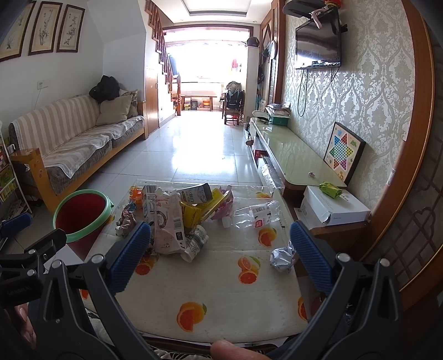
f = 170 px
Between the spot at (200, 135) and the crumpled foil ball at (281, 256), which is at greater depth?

spot at (200, 135)

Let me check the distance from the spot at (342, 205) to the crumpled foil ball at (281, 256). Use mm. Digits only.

493

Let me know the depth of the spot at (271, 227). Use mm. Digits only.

467

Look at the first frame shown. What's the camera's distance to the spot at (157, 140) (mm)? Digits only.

2351

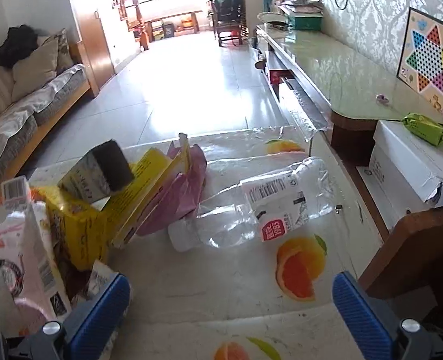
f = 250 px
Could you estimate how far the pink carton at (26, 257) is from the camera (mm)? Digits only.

178

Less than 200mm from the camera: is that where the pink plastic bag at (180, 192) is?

no

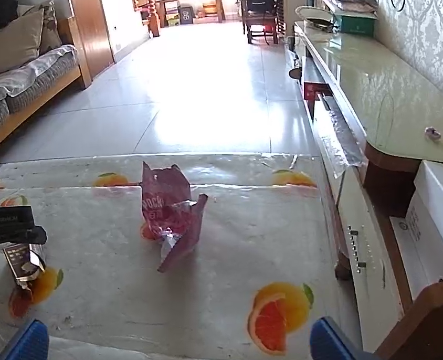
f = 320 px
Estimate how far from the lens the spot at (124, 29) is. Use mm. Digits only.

3010

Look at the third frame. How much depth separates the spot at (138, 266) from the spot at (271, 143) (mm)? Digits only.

1079

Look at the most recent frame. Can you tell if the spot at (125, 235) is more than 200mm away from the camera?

yes

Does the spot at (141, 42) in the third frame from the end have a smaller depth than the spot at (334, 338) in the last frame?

no

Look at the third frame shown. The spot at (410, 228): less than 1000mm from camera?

yes

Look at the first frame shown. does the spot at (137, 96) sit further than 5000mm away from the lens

no

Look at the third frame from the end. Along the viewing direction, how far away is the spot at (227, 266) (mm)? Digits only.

356

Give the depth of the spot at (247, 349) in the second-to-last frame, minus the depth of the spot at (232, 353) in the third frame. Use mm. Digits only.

-54

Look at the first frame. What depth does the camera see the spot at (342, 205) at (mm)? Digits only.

606

